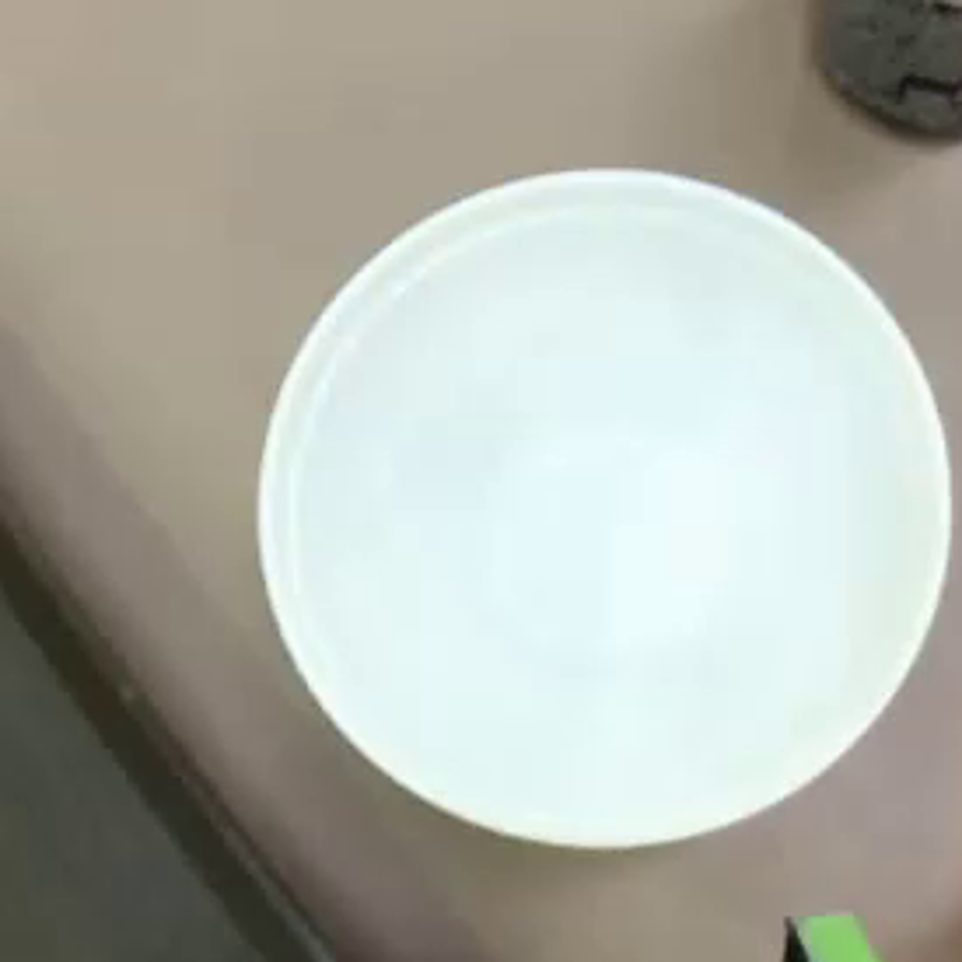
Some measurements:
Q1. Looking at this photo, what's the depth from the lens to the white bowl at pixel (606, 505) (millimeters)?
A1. 238 millimeters

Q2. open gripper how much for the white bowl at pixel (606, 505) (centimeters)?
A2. 11.0 centimeters

